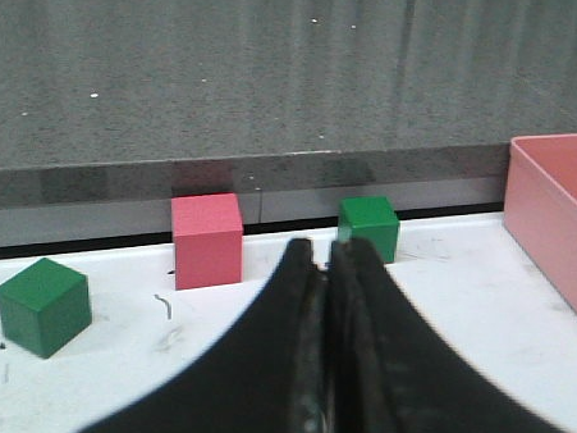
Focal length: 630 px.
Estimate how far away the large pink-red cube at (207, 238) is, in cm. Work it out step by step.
Real size ≈ 8.3 cm
Edges: (205, 194), (210, 285)
Size in pixels = √((210 − 205)² + (285 − 194)²) = 91 px
Depth = focal length × real size ÷ size in pixels = 630 × 8.3 ÷ 91 = 57.5 cm
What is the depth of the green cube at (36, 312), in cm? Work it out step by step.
Real size ≈ 7.4 cm
Edges: (4, 334), (86, 279)
Size in pixels = √((86 − 4)² + (334 − 279)²) = 99 px
Depth = focal length × real size ÷ size in pixels = 630 × 7.4 ÷ 99 = 47.1 cm
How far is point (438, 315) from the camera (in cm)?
55.5
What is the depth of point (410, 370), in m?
0.074
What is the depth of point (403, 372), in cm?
7.4
